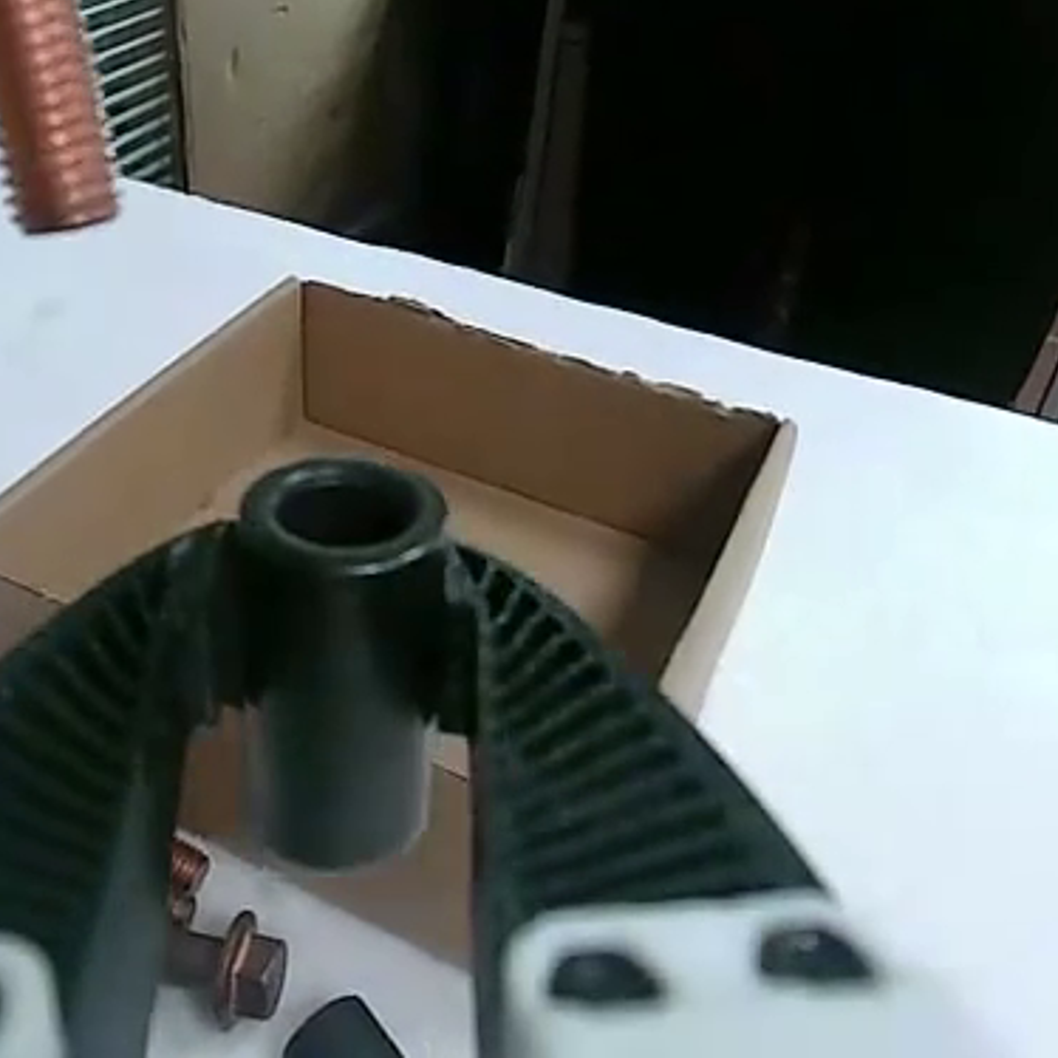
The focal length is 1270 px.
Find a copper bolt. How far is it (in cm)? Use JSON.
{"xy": [236, 966], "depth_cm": 23.3}
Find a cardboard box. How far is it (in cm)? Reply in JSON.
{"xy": [626, 490], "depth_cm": 36.1}
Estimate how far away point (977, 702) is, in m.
0.322
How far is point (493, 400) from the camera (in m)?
0.370
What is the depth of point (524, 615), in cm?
11.6
